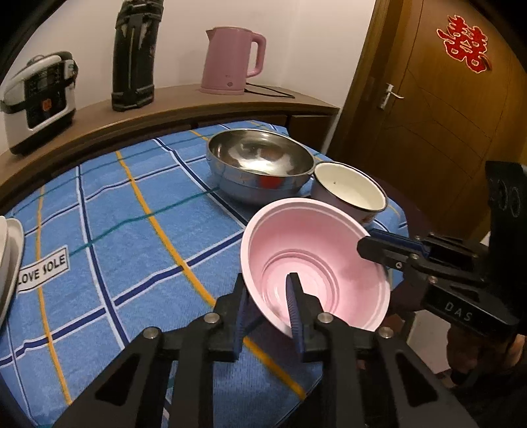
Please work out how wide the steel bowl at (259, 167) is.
109 mm
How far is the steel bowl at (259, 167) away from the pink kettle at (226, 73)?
424 mm
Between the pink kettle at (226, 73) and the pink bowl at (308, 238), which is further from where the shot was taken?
The pink kettle
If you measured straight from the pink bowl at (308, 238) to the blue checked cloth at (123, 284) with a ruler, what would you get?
170 mm
